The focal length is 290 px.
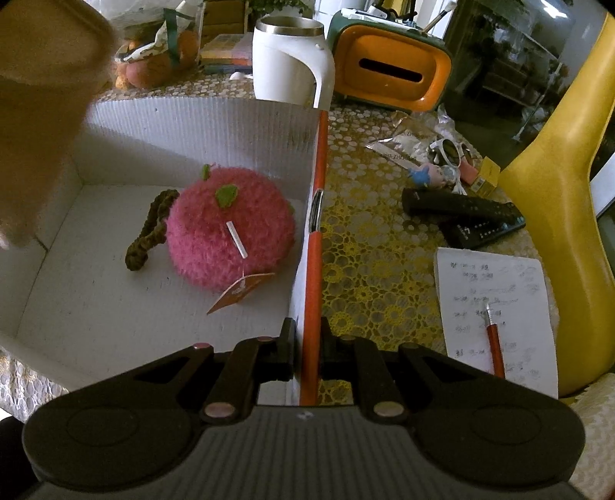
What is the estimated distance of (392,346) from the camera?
0.227 metres

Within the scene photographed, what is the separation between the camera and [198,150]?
235mm

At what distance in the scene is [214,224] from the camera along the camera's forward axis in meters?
0.178

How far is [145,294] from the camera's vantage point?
199 millimetres

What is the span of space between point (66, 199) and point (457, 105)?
229.9 centimetres

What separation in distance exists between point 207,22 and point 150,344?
1668 millimetres

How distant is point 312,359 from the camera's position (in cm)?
9.3

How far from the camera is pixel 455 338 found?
0.237 m

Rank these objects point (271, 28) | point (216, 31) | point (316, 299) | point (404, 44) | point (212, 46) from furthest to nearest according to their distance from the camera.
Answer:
point (216, 31)
point (212, 46)
point (404, 44)
point (271, 28)
point (316, 299)

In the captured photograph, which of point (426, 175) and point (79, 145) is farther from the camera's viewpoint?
point (426, 175)

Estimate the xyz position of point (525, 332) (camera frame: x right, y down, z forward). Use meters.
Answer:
(0.249, 0.085, 0.247)

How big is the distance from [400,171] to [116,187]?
0.342 m

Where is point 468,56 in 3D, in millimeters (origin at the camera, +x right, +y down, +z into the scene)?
(1203, -1488, 1480)

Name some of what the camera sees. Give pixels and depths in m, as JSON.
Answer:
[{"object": "cluttered table", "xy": [369, 246], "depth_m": 0.276}, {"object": "white cardboard box", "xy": [200, 127], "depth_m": 0.214}, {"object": "pink plush apple", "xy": [227, 227], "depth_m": 0.177}]

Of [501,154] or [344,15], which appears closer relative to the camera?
[344,15]

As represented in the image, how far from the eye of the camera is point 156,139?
22.0 centimetres

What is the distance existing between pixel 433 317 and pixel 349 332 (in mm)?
86

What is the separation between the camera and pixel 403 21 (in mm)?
309
